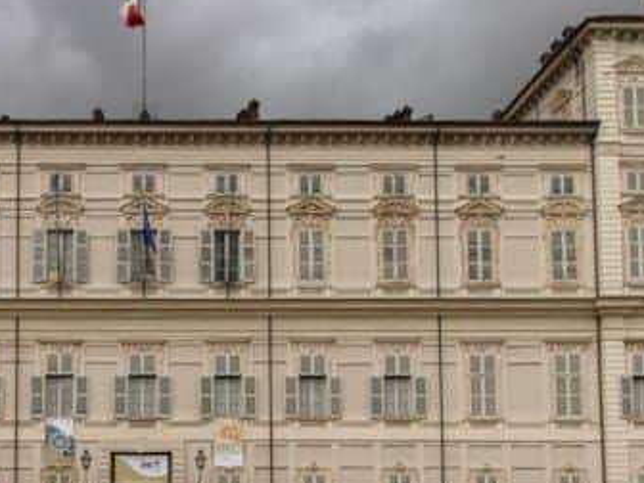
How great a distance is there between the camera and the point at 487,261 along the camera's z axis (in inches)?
2859

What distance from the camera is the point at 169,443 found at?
70.5 meters

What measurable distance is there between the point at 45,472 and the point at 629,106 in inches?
1091

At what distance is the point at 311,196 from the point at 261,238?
2676 mm

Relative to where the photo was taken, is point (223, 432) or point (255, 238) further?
point (255, 238)

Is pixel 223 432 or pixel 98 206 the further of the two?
pixel 98 206

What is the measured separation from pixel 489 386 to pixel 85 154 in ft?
61.2

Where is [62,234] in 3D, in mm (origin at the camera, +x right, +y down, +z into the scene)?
(-10480, -240, 71067)

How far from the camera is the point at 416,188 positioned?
7263 cm

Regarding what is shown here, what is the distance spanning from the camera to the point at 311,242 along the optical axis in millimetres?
72081

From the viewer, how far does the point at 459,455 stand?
71306mm

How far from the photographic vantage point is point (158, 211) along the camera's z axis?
71659 mm

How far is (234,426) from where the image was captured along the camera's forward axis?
5913 cm

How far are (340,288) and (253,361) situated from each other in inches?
181

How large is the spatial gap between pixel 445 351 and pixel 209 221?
1073cm

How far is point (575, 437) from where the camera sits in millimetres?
71805

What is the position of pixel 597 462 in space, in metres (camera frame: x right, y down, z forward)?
(10.71, 8.64, 71.77)

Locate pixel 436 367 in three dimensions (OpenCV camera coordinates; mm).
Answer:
(4476, 4959, 71676)

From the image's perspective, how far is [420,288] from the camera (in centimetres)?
7210

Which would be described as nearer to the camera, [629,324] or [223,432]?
[223,432]

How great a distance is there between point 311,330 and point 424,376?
4.81 meters
